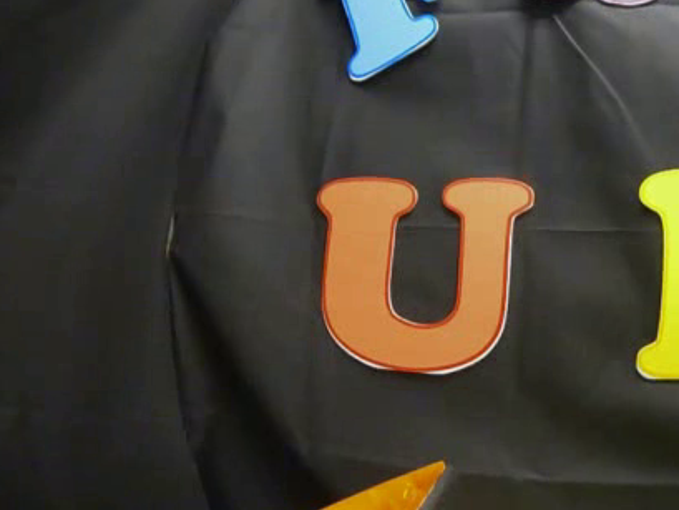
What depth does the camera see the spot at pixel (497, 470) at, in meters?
~0.611 m

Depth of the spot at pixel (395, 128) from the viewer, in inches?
~29.8 in

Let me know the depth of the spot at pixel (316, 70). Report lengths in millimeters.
~847 mm

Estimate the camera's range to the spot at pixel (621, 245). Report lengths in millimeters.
~563 mm

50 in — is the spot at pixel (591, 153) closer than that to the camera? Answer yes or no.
yes

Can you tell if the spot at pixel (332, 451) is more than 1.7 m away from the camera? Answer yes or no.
no

